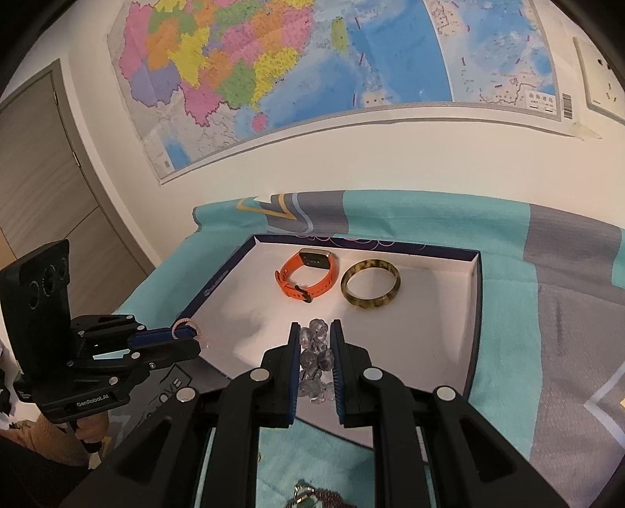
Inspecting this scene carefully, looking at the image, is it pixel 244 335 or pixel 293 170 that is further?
pixel 293 170

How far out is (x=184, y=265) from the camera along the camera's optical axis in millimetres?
426

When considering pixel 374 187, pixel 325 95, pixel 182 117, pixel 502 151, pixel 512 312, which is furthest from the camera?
pixel 182 117

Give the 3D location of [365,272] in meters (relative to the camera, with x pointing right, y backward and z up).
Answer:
(0.056, -0.257, -0.002)

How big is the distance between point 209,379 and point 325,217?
0.27 meters

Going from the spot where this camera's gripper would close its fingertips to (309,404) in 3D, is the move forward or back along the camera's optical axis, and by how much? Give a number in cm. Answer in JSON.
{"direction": "forward", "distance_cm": 4.0}

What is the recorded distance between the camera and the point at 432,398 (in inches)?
2.57

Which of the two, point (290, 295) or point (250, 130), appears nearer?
point (290, 295)

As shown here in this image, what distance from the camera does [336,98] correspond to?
0.24 meters

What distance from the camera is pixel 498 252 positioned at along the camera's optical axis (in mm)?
213

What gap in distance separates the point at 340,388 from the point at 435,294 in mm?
169

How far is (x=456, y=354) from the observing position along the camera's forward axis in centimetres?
15.8

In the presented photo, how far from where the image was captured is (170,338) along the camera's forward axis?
0.15 meters

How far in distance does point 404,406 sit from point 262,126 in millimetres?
387

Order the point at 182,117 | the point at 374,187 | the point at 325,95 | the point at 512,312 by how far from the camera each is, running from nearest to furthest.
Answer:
the point at 512,312 → the point at 325,95 → the point at 374,187 → the point at 182,117

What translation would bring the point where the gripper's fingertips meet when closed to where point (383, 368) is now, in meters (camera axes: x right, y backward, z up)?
(0.054, -0.045, -0.041)

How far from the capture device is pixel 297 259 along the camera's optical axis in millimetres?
290

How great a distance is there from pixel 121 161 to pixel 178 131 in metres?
0.58

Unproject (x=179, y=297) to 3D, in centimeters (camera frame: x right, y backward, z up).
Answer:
(-21.9, -34.6, -4.5)

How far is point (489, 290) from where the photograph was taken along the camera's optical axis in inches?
7.27

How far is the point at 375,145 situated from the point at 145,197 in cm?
92.2

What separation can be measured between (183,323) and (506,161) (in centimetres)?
36.0

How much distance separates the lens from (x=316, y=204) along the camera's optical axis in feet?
1.16

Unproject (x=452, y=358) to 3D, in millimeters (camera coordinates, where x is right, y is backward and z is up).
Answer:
(109, -157, -70)

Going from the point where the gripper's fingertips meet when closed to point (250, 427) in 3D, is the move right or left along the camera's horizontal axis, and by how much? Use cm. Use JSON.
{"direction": "left", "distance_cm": 1.9}

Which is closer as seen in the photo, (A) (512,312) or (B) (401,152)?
(A) (512,312)

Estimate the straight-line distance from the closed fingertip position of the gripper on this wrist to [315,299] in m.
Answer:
0.12
